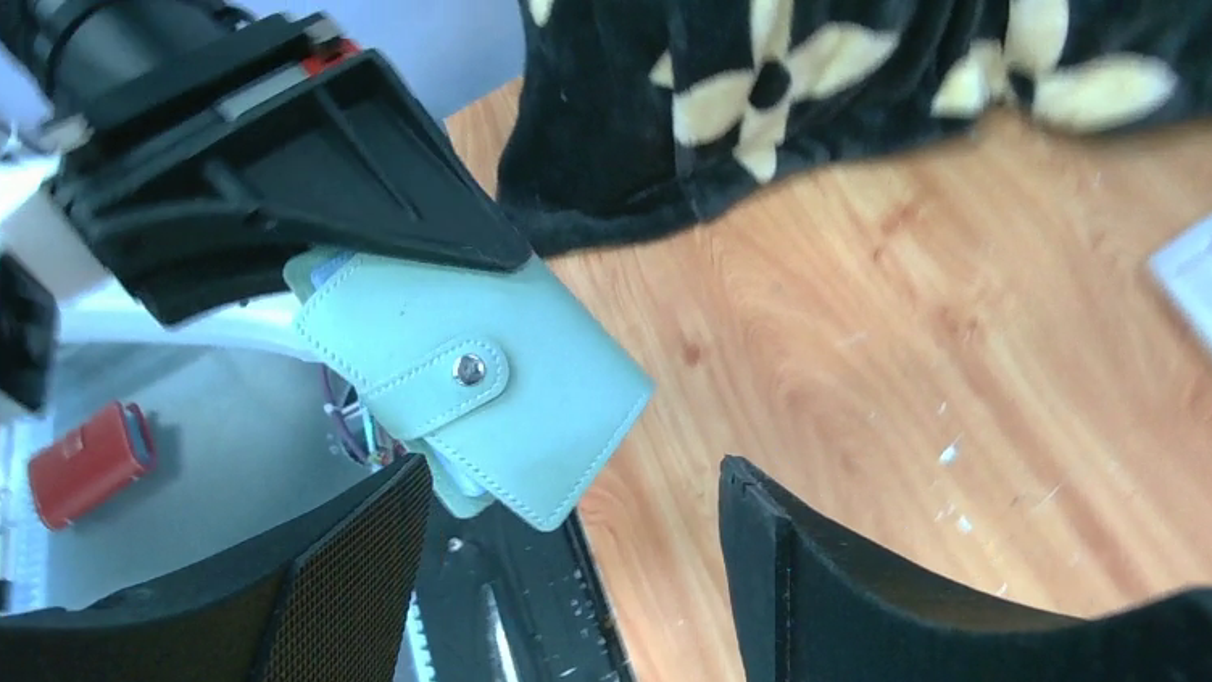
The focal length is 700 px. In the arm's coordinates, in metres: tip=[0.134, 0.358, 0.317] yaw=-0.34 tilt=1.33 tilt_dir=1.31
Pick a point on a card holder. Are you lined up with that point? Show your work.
Card holder: pixel (495, 379)
Where the gripper would land if it went straight down: (746, 628)
Gap right in the image ≈ -0.040 m
Gap up in the image ≈ 0.047 m
Image right, in the arm's axes = (cos(yaw), sin(yaw)) = (cos(-0.34), sin(-0.34)) = (0.943, -0.333)
Image up, in the arm's axes = (-sin(yaw), cos(yaw)) = (0.333, 0.943)
Move = gap right · image right + gap up · image up = -0.040 · (0.943, -0.333) + 0.047 · (0.333, 0.943) = (-0.022, 0.058) m
New position = tip + move = (0.134, 0.358) + (-0.022, 0.058) = (0.112, 0.416) m
Length of the move = √((-0.022)² + 0.058²) = 0.062 m
Lined up (within 0.02 m)? 0.062 ≥ 0.02, so no
